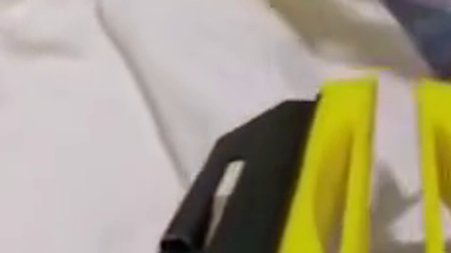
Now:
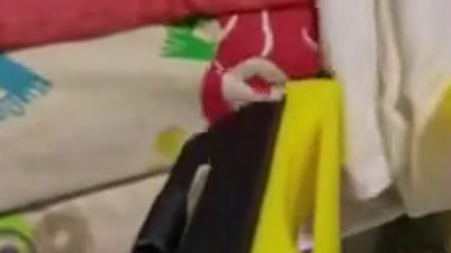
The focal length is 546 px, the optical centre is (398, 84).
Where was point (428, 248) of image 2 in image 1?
out of view
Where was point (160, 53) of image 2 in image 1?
out of view
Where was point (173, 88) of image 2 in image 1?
out of view
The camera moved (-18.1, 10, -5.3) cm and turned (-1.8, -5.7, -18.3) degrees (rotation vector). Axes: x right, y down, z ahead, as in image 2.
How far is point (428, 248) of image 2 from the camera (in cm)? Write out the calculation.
Match in image 1: out of view, so can't triangulate
Depth by eye ≈ 81.0 cm
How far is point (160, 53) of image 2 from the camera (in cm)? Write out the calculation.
Match in image 1: out of view, so can't triangulate
Depth by eye ≈ 17.5 cm
